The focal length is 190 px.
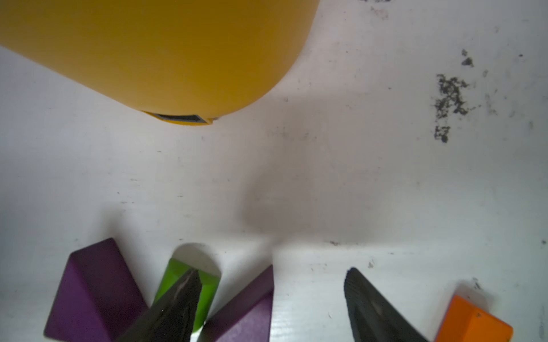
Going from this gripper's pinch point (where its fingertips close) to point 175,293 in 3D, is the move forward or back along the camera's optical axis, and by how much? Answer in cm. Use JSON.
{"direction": "back", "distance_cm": 1.9}

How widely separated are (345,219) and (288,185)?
1.81 inches

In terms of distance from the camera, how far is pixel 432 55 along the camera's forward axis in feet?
0.472

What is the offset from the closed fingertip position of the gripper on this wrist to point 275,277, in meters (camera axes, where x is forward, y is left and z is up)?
(0.037, -0.002, -0.018)

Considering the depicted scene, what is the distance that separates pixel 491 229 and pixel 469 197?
2.7 cm

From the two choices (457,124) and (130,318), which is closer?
(130,318)

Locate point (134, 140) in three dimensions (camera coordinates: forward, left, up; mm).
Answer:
(132, 95, 19)

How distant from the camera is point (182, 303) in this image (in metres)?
0.078

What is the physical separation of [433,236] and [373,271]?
0.050 m

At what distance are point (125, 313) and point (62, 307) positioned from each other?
1.11 inches

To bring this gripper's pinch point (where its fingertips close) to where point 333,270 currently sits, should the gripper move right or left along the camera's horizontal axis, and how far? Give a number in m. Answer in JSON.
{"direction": "right", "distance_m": 0.042}

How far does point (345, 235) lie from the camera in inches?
5.33

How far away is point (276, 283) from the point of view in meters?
0.132

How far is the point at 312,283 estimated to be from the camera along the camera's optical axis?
13.3 centimetres

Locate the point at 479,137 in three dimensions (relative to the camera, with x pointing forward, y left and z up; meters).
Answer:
(0.142, -0.154, 0.022)

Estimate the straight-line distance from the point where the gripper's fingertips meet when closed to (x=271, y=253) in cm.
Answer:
3.8

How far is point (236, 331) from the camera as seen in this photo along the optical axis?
0.102 metres

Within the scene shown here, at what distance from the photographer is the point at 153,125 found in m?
0.134

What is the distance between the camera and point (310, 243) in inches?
5.28

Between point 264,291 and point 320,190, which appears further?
point 320,190

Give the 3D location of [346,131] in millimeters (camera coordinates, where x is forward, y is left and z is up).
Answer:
(139, -54, 26)

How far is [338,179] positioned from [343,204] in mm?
17

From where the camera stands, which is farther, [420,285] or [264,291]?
[420,285]

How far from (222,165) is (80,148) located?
0.318 ft

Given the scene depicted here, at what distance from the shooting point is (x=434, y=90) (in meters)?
0.143
